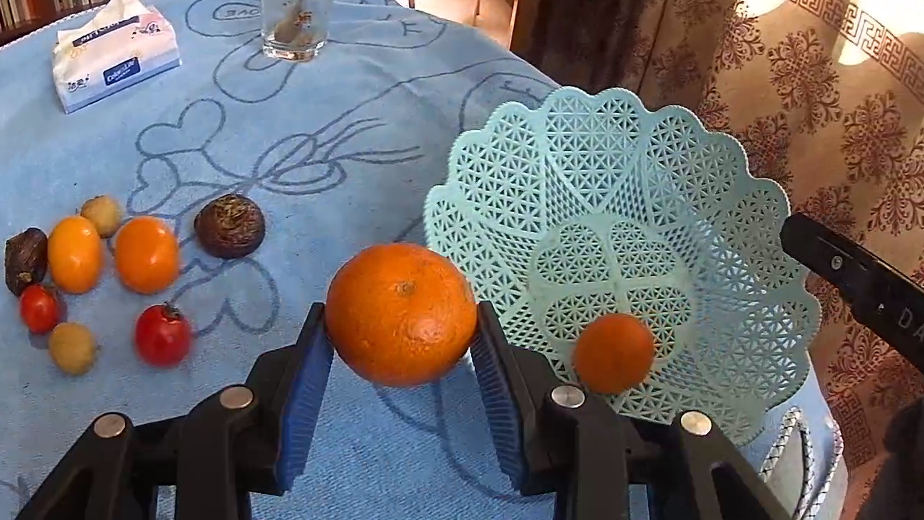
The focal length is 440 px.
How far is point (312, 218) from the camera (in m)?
0.25
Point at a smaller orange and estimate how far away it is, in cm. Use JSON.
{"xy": [147, 260], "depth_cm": 19.2}
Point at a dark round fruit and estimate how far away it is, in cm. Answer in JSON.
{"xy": [229, 225], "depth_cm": 21.9}
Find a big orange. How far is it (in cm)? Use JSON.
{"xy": [399, 321], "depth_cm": 9.7}
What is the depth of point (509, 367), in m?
0.09
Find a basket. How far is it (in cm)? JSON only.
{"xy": [577, 209], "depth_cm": 25.3}
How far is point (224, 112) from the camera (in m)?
0.32
